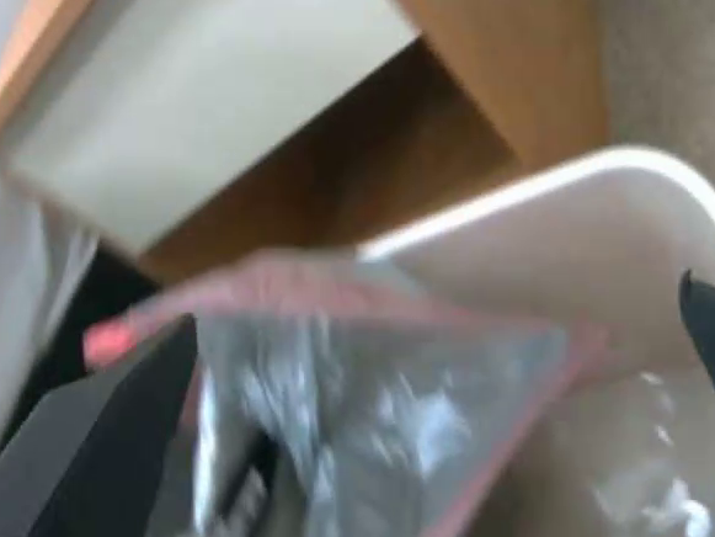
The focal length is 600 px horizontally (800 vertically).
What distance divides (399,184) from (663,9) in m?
0.31

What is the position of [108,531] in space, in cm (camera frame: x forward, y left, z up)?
(9.1, 3.7, -2.9)

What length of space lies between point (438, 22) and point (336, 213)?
0.37 metres

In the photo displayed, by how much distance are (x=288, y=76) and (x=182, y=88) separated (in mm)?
79

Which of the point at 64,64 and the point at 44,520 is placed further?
the point at 64,64

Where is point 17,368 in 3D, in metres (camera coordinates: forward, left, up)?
(0.595, 0.327, -0.072)

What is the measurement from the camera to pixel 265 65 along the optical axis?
0.43 meters

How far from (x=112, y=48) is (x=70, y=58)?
1.35 inches

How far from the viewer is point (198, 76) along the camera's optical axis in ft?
1.43

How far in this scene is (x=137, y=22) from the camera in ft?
1.32

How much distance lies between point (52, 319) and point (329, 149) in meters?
0.36

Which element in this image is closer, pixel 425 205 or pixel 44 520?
pixel 44 520

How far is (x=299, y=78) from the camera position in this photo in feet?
1.41

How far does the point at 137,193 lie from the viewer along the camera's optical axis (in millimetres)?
538

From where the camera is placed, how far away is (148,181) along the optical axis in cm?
52.6

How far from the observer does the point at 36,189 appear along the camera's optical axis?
0.55 m

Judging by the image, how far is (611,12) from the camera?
0.64 m

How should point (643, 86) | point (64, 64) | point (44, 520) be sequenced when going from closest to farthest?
point (44, 520) → point (64, 64) → point (643, 86)

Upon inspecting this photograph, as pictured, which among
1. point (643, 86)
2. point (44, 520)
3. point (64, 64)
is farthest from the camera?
point (643, 86)

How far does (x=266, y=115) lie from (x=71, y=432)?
387 millimetres

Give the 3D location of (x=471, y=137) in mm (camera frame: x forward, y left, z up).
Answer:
(610, -118, 101)

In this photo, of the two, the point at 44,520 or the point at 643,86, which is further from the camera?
the point at 643,86

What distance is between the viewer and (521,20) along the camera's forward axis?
508 millimetres
